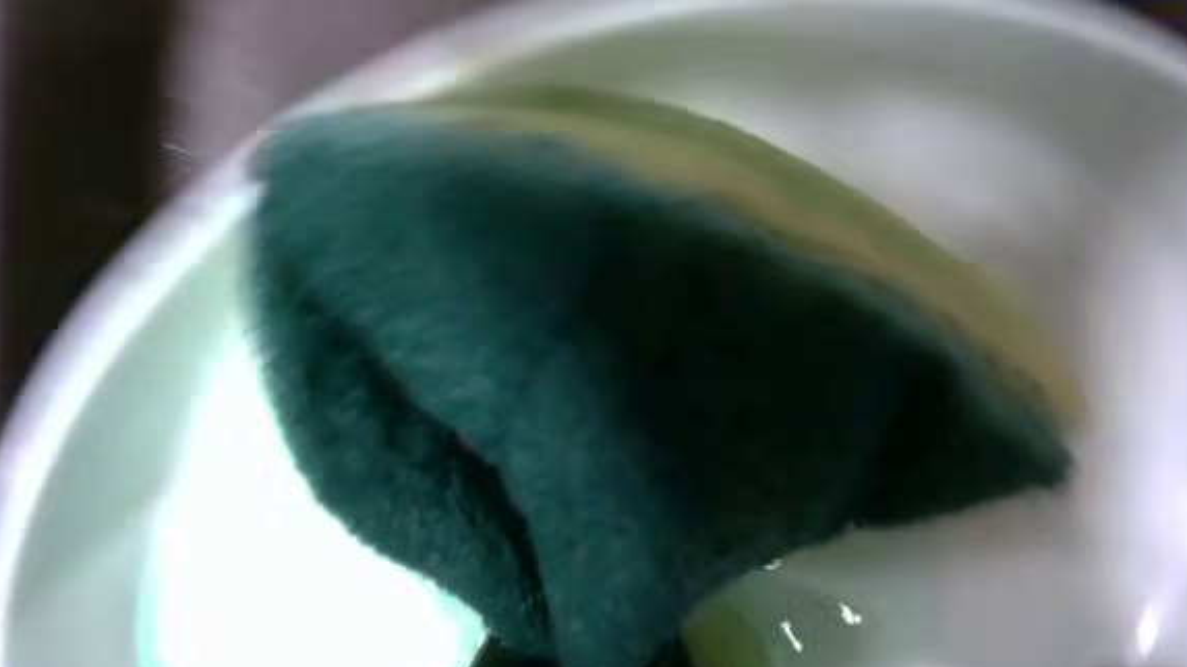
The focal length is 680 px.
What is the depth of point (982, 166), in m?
0.084
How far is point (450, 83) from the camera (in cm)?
7.5
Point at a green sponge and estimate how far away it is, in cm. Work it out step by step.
Position in the image: (641, 367)
Edge pixels: (314, 486), (871, 205)
Size in pixels = √((871 - 314)² + (486 - 205)²) = 624 px
Actual size ≈ 8.2 cm
Distance = focal length × actual size / size in pixels = 680 × 8.2 / 624 = 8.9 cm
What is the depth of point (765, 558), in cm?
10.2
